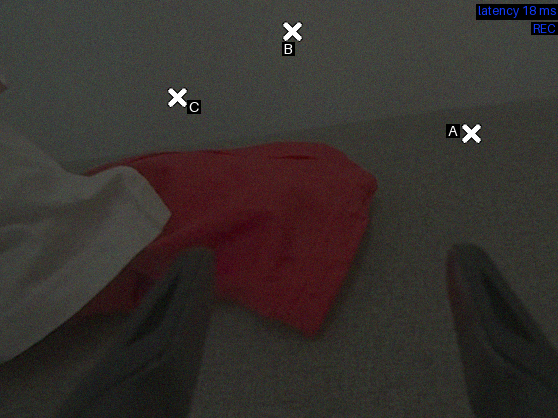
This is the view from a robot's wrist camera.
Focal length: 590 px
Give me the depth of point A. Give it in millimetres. approximately 371 millimeters
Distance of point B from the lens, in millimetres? approximately 574 millimeters
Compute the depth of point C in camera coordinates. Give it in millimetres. approximately 625 millimeters
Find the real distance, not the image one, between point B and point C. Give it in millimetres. approximately 140 millimeters
